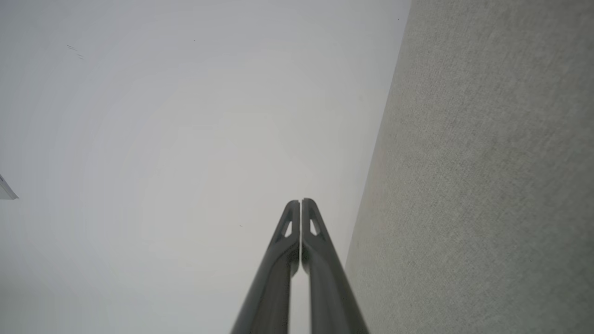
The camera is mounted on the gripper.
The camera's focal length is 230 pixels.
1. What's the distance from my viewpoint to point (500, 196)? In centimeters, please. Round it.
16 cm from the camera.
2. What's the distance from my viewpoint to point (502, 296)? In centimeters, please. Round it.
15 cm from the camera.
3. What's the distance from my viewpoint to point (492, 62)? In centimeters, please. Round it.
16 cm from the camera.
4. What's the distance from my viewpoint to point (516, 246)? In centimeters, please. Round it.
14 cm from the camera.
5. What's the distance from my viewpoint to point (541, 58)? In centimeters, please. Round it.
13 cm from the camera.
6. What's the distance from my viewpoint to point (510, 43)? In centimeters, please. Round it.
15 cm from the camera.
